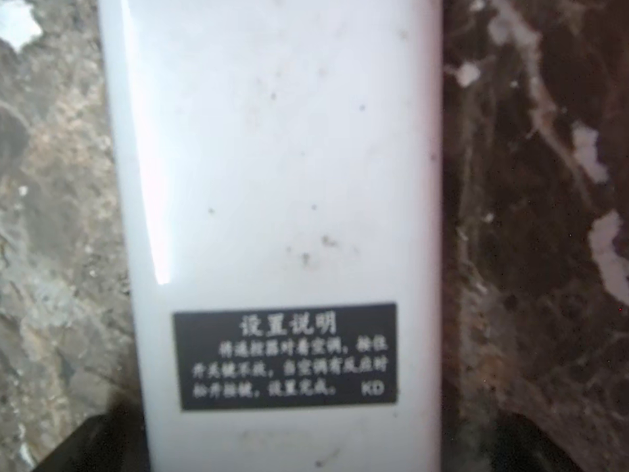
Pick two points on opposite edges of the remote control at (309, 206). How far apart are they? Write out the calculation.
True size ≈ 5.1 cm
Edge pixels: (123, 207), (440, 206)
Size in the image = √((440 - 123)² + (207 - 206)²) = 317 px
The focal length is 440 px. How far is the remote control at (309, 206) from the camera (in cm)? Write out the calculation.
Distance from the camera = focal length × true size / size in the image = 440 × 5.1 / 317 = 7.1 cm
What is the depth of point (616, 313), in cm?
9.2
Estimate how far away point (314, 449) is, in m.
0.077
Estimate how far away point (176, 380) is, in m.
0.076
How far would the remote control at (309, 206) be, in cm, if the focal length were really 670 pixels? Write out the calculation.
Distance from the camera = focal length × true size / size in the image = 670 × 5.1 / 317 = 10.8 cm
